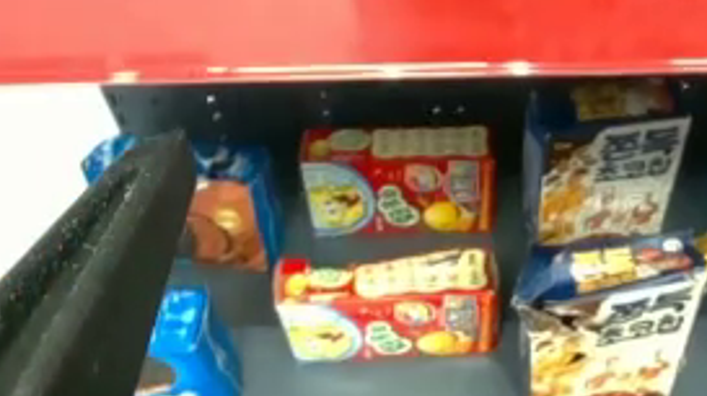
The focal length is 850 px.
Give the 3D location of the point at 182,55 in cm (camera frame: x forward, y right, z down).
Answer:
(30.0, -5.7, -4.9)

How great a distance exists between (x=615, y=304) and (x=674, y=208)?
0.780 ft

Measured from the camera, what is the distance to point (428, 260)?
57.7 cm

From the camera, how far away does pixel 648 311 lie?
48.6 centimetres

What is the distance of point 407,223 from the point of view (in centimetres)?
68.2

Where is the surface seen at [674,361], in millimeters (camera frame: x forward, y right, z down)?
(528, 209, 106)

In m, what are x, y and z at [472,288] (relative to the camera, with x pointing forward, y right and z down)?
(0.557, 0.080, 0.060)

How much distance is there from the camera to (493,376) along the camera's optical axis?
599 millimetres

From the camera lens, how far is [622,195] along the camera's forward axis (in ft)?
1.966

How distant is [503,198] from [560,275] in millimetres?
220

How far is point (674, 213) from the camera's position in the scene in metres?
0.671

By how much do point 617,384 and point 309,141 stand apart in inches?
11.31

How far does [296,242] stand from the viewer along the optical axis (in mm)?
699

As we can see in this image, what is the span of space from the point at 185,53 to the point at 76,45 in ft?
0.123

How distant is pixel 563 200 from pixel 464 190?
0.084 m

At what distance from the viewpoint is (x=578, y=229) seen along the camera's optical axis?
622 mm

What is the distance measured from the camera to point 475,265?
56.5 cm
